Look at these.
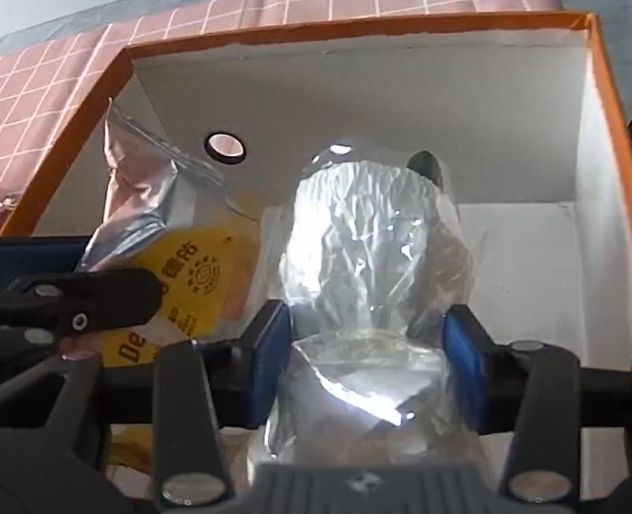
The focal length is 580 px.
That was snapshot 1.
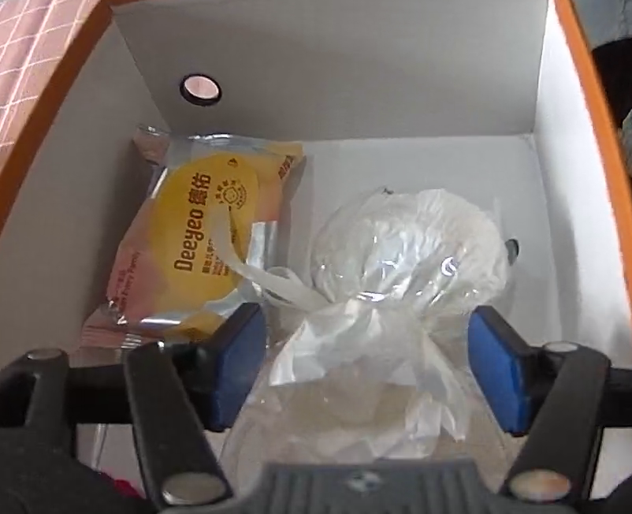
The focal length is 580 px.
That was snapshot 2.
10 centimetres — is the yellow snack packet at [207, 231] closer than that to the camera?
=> no
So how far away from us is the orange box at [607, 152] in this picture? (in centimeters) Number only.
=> 16.0
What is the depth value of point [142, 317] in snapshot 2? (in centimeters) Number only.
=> 25.1
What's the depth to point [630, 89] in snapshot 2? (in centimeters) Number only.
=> 59.7
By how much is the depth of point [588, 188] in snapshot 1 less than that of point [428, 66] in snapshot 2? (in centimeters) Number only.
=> 4.1
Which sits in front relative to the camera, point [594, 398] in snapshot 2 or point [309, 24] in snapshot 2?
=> point [594, 398] in snapshot 2
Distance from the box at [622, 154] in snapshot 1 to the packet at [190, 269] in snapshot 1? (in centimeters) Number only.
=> 14.6
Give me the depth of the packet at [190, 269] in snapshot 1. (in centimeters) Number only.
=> 20.1
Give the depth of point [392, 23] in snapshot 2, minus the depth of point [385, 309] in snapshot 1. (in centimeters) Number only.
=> 12.2
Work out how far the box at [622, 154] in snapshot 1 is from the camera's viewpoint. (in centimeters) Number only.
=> 15.9
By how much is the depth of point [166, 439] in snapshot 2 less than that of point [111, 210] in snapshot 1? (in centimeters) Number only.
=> 11.4
